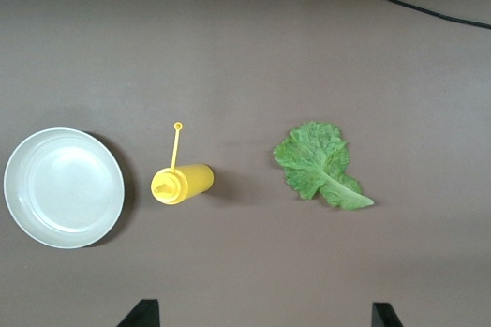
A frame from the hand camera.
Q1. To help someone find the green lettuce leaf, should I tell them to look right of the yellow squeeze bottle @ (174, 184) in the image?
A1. yes

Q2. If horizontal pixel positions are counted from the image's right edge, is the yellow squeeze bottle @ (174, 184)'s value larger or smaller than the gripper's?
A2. larger

